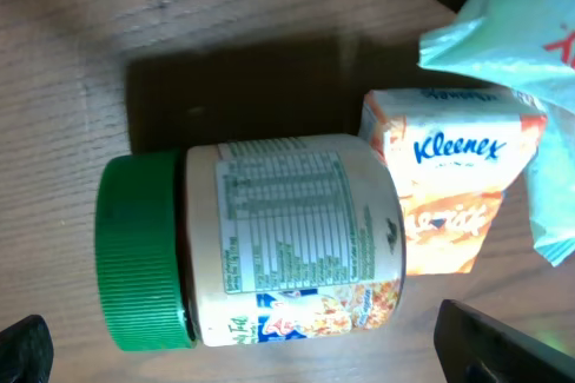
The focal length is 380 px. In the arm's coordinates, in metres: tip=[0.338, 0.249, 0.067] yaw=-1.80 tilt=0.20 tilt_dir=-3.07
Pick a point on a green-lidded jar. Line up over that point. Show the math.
Green-lidded jar: at (251, 232)
Spot straight below the gripper: (230, 310)
Gap right in the image ≈ 0.006 m
Gap up in the image ≈ 0.019 m
Image right, in the arm's axes = (cos(yaw), sin(yaw)) = (cos(-1.80), sin(-1.80)) = (-0.227, -0.974)
Image up, in the arm's axes = (-sin(yaw), cos(yaw)) = (0.974, -0.227)
Move = gap right · image right + gap up · image up = 0.006 · (-0.227, -0.974) + 0.019 · (0.974, -0.227) = (0.017, -0.010) m
New position = tip + move = (0.338, 0.249) + (0.017, -0.010) = (0.355, 0.239) m
Length of the move = √(0.017² + (-0.010)²) = 0.01972 m
Lined up before moving (within 0.02 m)? 0.01972 < 0.02, so yes
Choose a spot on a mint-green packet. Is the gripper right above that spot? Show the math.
Mint-green packet: at (526, 41)
Spot straight below the gripper: (230, 310)
Gap right in the image ≈ 0.073 m
Gap up in the image ≈ 0.061 m
Image right, in the arm's axes = (cos(yaw), sin(yaw)) = (cos(-1.80), sin(-1.80)) = (-0.227, -0.974)
Image up, in the arm's axes = (-sin(yaw), cos(yaw)) = (0.974, -0.227)
Move = gap right · image right + gap up · image up = 0.073 · (-0.227, -0.974) + 0.061 · (0.974, -0.227) = (0.043, -0.085) m
New position = tip + move = (0.338, 0.249) + (0.043, -0.085) = (0.381, 0.164) m
Length of the move = √(0.043² + (-0.085)²) = 0.095 m
Lined up (within 0.02 m)? 0.095 ≥ 0.02, so no
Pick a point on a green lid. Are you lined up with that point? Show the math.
Green lid: at (136, 220)
Spot straight below the gripper: (230, 310)
Gap right in the image ≈ -0.025 m
Gap up in the image ≈ 0.019 m
Image right, in the arm's axes = (cos(yaw), sin(yaw)) = (cos(-1.80), sin(-1.80)) = (-0.227, -0.974)
Image up, in the arm's axes = (-sin(yaw), cos(yaw)) = (0.974, -0.227)
Move = gap right · image right + gap up · image up = -0.025 · (-0.227, -0.974) + 0.019 · (0.974, -0.227) = (0.024, 0.020) m
New position = tip + move = (0.338, 0.249) + (0.024, 0.020) = (0.362, 0.269) m
Length of the move = √(0.024² + 0.020²) = 0.031 m
Lined up (within 0.02 m)? 0.031 ≥ 0.02, so no
